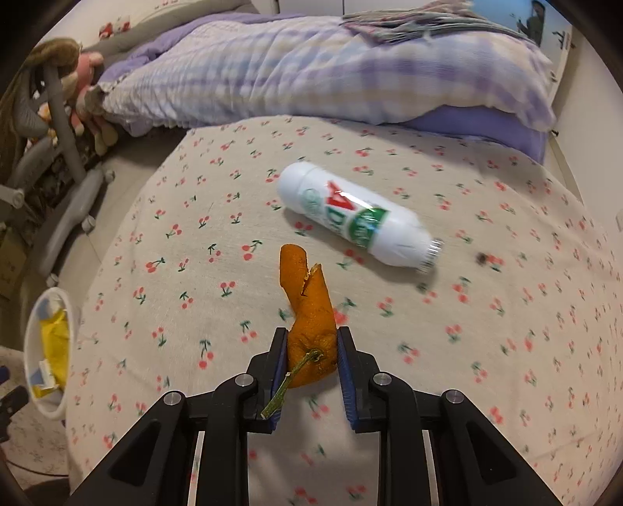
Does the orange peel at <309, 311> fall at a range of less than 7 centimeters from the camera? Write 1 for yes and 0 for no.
0

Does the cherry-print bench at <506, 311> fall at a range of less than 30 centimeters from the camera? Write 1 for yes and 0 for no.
1

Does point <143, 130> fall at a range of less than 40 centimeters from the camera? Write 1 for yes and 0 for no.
0

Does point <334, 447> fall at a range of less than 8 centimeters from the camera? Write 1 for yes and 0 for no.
0

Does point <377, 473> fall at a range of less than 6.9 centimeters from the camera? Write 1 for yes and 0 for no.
0

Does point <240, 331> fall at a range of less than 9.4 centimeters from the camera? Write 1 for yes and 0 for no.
0

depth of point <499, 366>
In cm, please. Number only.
11.6

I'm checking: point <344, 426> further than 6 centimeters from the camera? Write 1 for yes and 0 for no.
1

